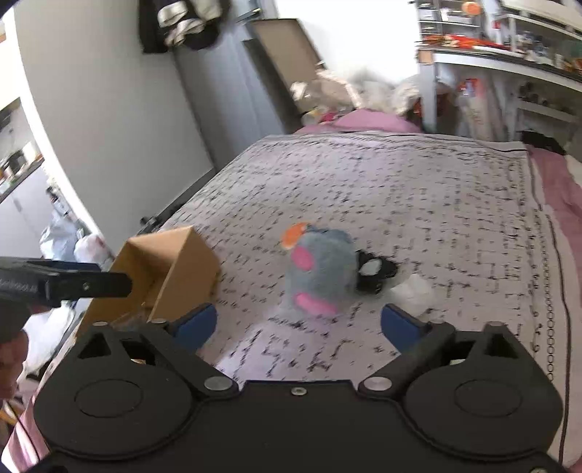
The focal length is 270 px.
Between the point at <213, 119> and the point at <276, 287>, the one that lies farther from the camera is the point at <213, 119>.
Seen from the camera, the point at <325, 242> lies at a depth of 27.2 cm.
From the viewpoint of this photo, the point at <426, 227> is 37.0 cm away.
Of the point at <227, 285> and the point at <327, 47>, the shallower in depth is the point at <227, 285>.
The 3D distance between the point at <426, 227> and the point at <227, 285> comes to 31.2 cm.
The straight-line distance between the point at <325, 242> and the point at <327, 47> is 111.4 cm.
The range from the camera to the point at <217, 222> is 53.3 cm.
